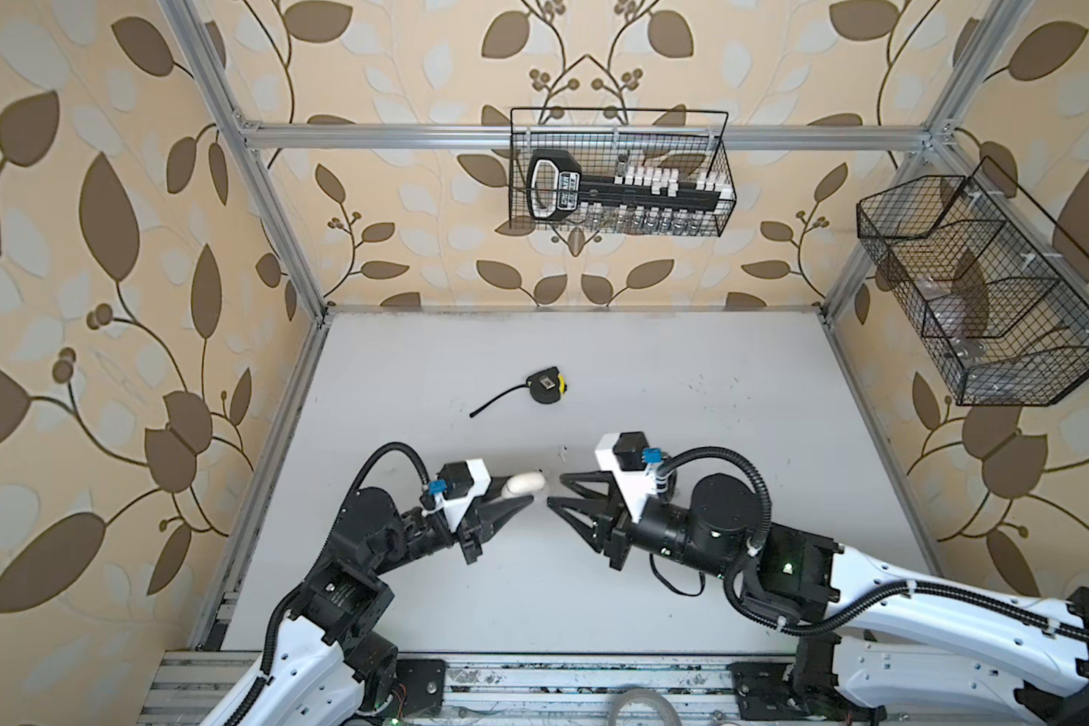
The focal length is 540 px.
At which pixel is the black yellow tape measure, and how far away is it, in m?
(547, 386), 1.051 m
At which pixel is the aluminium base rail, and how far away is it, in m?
(481, 691), 0.764 m
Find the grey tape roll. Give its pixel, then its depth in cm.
(656, 697), 70.7 cm
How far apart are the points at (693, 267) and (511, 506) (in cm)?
75.0
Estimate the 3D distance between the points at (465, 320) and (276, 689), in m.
0.826
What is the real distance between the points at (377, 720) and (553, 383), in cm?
60.1
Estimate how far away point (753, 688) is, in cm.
74.9
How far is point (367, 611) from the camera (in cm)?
56.3
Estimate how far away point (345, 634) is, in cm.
54.2
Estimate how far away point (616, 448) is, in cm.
53.4
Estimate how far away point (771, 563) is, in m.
0.482
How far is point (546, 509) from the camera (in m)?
0.614
